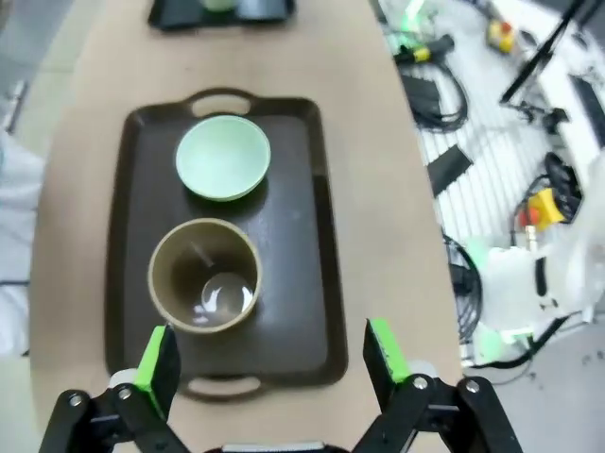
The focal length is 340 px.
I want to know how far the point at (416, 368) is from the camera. approx. 10.3 centimetres
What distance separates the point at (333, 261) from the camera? approx. 40.7 centimetres
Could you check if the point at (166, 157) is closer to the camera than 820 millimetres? yes
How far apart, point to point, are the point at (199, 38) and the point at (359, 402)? approx. 63.4 centimetres
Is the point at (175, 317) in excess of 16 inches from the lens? no
